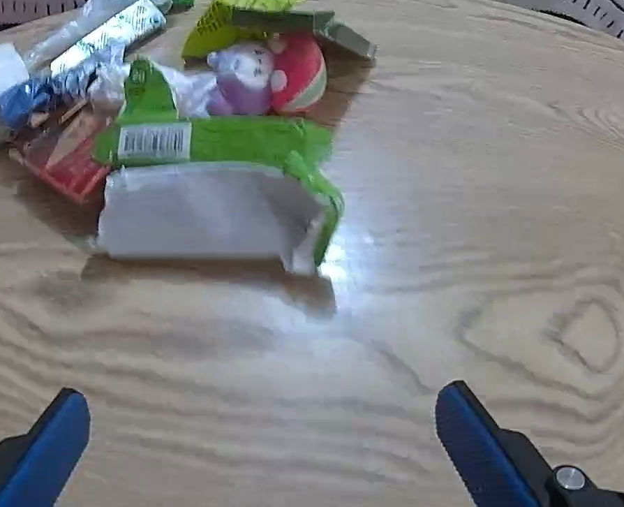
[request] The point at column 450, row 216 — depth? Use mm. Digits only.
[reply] 216
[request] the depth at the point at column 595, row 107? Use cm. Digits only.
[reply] 28.5
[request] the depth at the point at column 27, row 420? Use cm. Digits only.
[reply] 15.1
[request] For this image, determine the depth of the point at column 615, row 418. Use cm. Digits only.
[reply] 15.4
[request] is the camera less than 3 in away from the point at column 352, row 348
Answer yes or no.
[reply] No.
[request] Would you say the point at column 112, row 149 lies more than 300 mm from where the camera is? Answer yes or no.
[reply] No.
